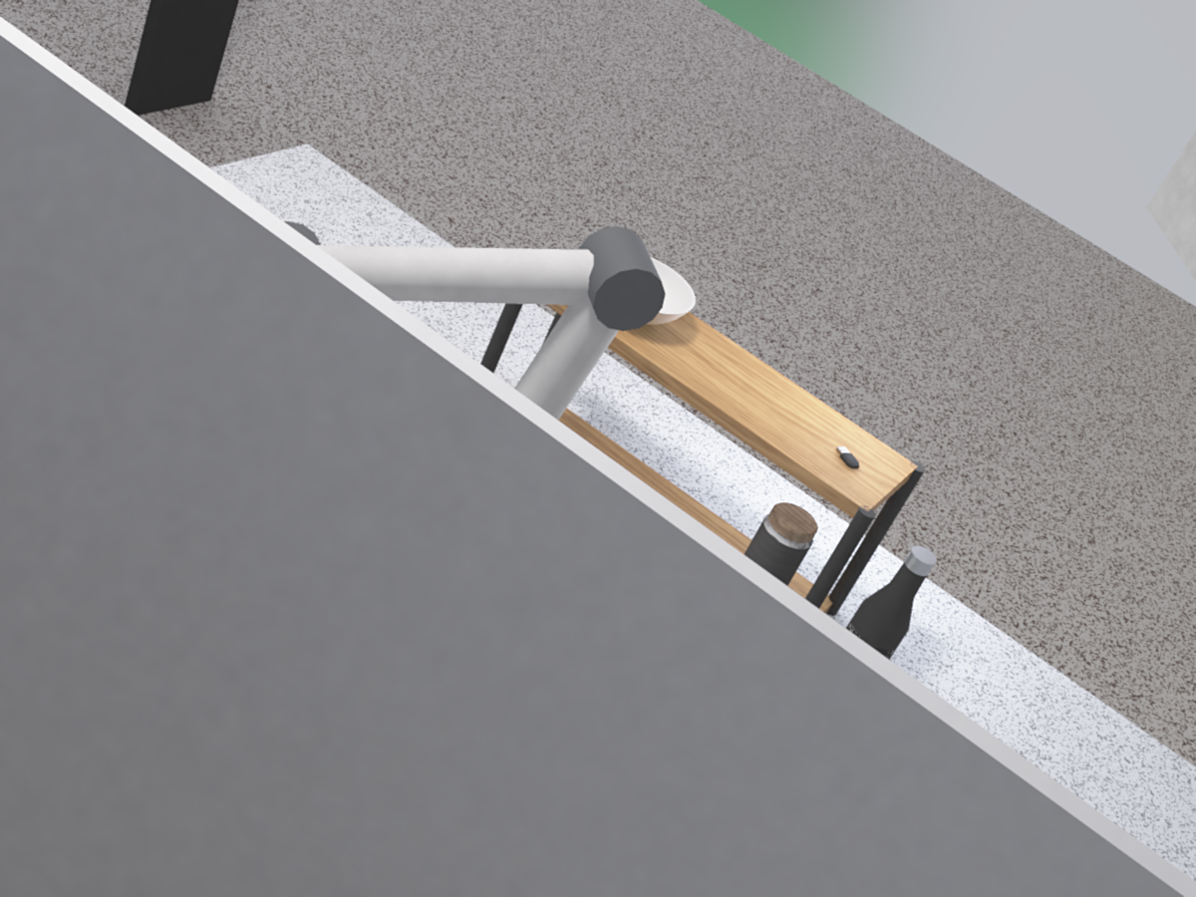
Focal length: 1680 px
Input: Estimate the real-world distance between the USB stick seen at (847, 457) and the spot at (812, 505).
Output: About 0.38 metres
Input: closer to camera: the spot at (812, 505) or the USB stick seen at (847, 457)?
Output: The USB stick seen at (847, 457)
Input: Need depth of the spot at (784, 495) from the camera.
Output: About 2.27 metres
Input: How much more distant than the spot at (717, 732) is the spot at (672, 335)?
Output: About 0.88 metres
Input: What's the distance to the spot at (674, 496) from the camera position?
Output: About 2.14 metres
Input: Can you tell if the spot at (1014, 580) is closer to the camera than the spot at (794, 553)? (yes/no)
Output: No
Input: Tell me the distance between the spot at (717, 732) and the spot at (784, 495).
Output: About 1.17 metres
